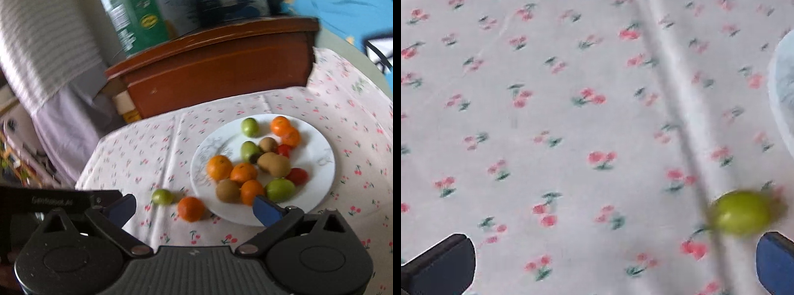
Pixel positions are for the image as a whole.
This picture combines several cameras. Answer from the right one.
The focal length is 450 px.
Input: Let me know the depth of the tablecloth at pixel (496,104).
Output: 26.4 centimeters.
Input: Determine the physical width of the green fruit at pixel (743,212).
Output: 2.2 centimeters.
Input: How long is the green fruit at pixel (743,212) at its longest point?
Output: 3.3 centimeters.
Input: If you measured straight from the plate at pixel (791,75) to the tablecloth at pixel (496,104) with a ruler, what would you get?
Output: 19.2 centimeters.
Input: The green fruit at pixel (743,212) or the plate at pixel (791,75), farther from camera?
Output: The plate.
